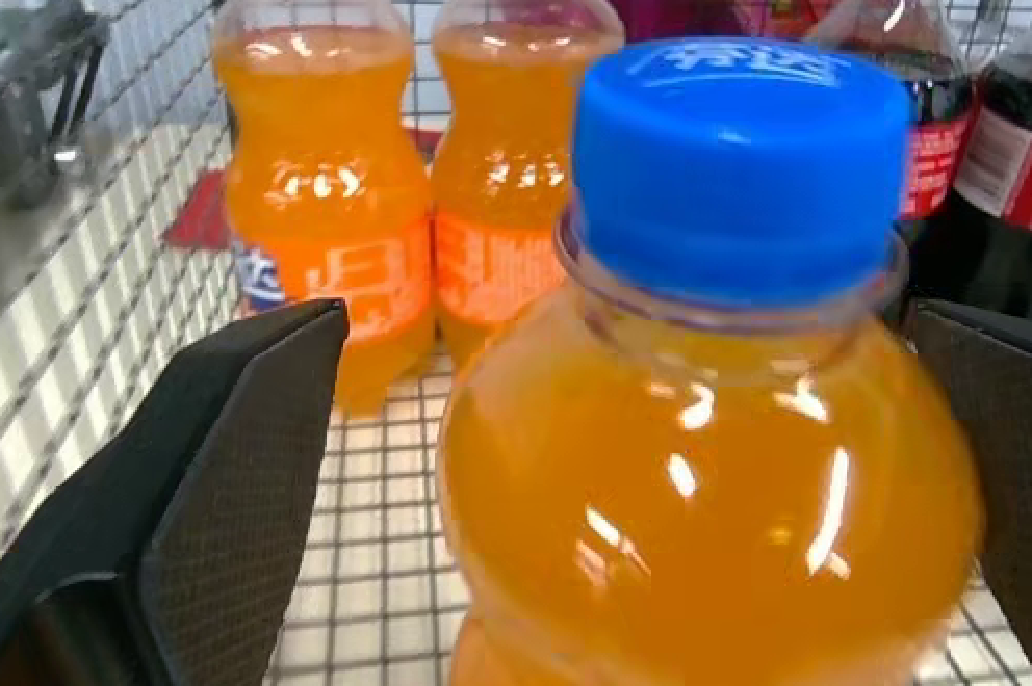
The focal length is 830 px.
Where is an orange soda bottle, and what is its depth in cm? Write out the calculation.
Pixel: (313, 46)
Endpoints: (235, 152), (407, 137)
Size in the image = sqrt((407 - 235)^2 + (152 - 137)^2) = 173 px
Real size ≈ 5.1 cm
Distance from the camera = focal length * real size / size in the image = 830 * 5.1 / 173 = 24.5 cm
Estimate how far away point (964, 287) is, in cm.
28.1
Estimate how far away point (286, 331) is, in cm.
8.5
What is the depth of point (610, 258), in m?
0.072
